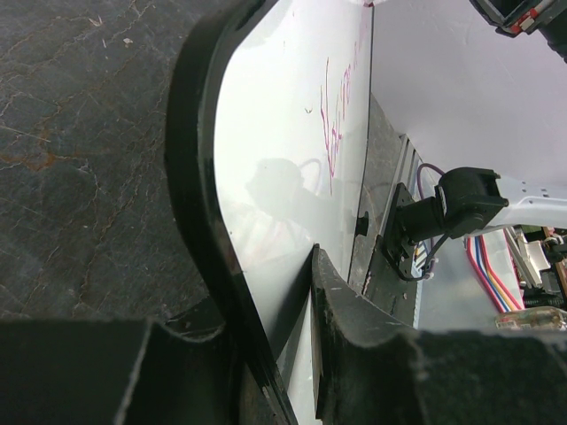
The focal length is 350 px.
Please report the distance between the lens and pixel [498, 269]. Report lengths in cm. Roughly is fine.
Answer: 93
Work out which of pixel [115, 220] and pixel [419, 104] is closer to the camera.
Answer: pixel [115, 220]
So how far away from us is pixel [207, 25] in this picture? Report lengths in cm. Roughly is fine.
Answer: 7
